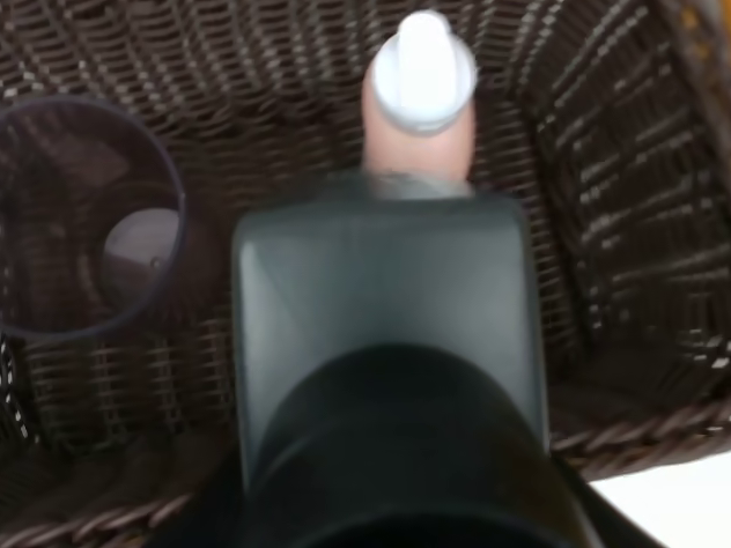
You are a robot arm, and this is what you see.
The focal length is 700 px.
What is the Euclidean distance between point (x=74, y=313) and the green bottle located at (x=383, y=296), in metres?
Just about 0.234 metres.
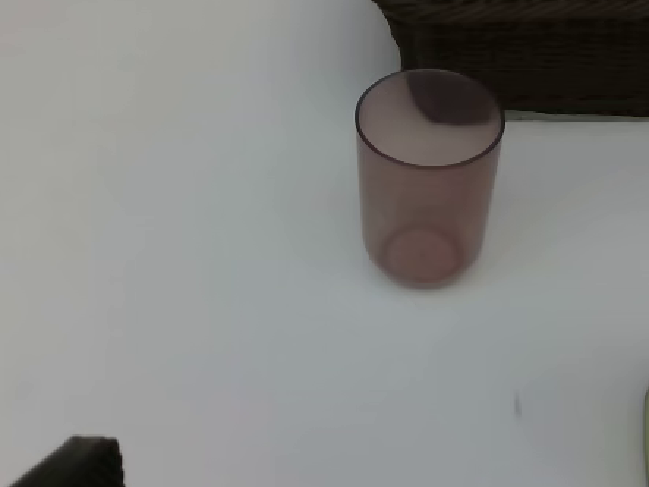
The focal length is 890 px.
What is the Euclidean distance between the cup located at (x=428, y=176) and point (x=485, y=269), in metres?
Just about 0.097 metres.
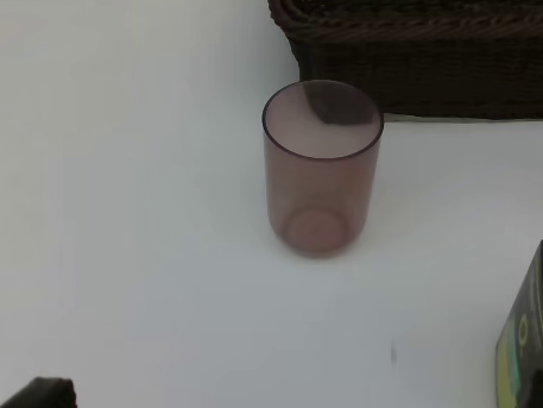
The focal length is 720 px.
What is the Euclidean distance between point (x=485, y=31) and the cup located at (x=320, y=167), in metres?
Just about 0.154 metres.
